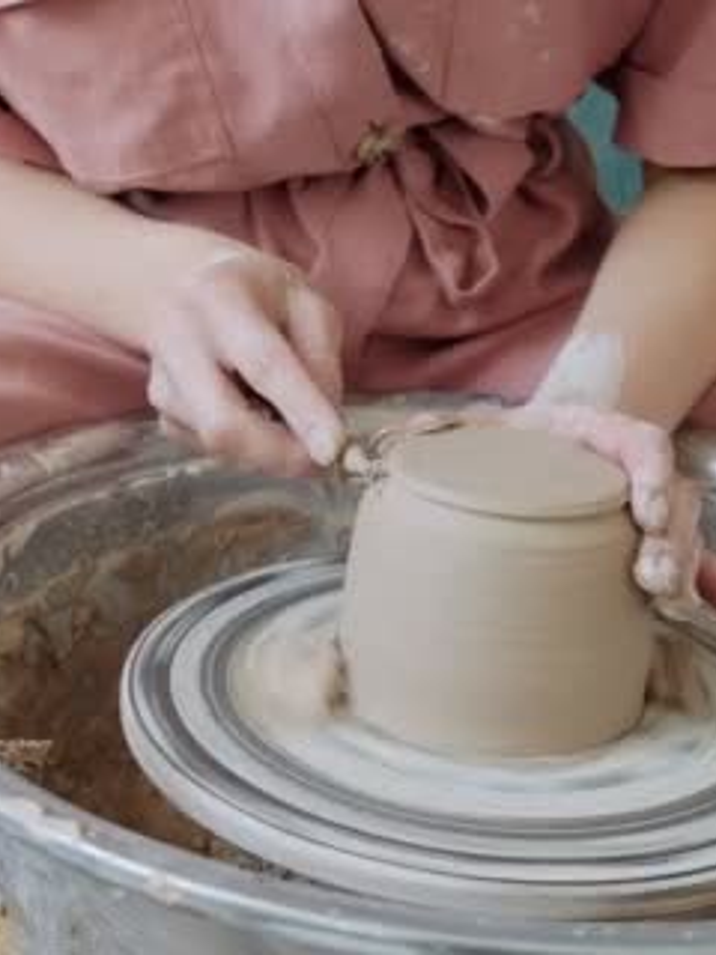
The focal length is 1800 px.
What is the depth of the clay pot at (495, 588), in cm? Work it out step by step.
Edges: (495, 420), (495, 757)
True span: about 14.8 cm
Span in pixels = 757 - 420 = 337 px
Depth = focal length * true span / span in pixels = 1800 * 14.8 / 337 = 79.1 cm
